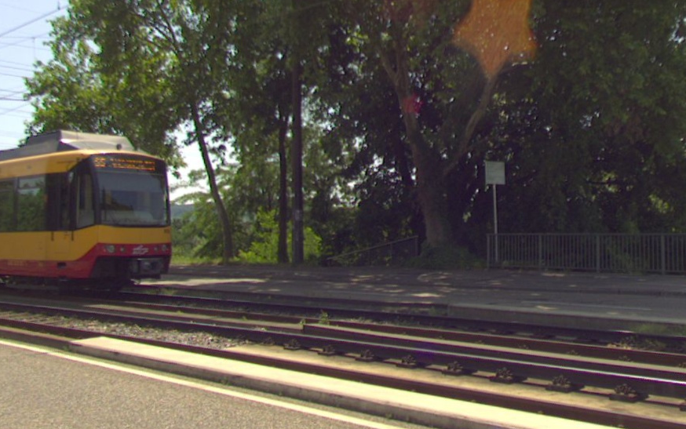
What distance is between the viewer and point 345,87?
37.3 metres

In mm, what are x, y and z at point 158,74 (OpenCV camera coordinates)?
(-8902, -6648, 39119)

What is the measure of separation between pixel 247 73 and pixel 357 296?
1032cm

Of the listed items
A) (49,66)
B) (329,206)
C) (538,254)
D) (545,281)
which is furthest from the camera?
(329,206)

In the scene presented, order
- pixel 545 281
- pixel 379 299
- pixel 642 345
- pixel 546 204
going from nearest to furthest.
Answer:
pixel 642 345
pixel 379 299
pixel 545 281
pixel 546 204

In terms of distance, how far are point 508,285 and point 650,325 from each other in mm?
9949

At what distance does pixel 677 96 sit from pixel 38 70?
34.4m

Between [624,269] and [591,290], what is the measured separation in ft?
15.0

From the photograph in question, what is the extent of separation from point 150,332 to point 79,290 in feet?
19.2

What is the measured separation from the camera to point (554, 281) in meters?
21.1

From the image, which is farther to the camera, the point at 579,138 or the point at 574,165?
the point at 579,138

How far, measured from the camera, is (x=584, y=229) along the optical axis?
2726 centimetres

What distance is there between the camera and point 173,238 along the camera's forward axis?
17171mm

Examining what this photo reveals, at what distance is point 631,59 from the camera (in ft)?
67.2

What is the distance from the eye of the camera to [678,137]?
21.4 metres

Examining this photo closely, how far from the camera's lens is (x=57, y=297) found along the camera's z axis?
1956 cm

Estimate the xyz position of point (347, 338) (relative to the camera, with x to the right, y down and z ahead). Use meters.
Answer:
(0.08, 1.70, 11.05)

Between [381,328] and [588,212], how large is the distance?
1739cm

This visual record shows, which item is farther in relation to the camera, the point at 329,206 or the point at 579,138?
the point at 329,206

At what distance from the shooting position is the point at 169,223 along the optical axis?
1738 centimetres

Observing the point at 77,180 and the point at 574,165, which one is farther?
the point at 574,165

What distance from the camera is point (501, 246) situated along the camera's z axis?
1115 inches

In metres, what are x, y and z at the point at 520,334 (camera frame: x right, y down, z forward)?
(2.69, 1.76, 11.61)
